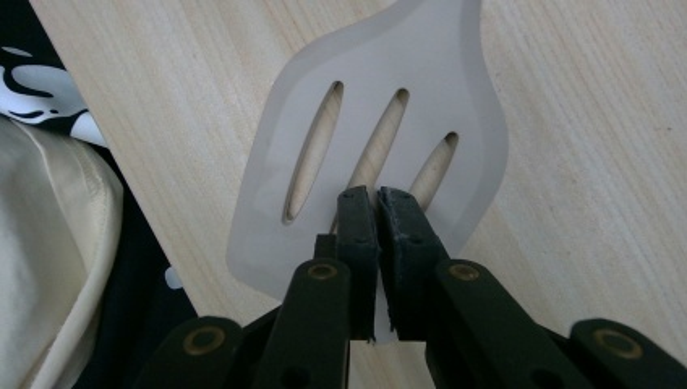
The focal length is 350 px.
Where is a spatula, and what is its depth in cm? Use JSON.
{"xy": [383, 117], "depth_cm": 11.3}
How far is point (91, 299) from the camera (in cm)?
15.3
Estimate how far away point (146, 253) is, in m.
0.16
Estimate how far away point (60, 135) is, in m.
0.16
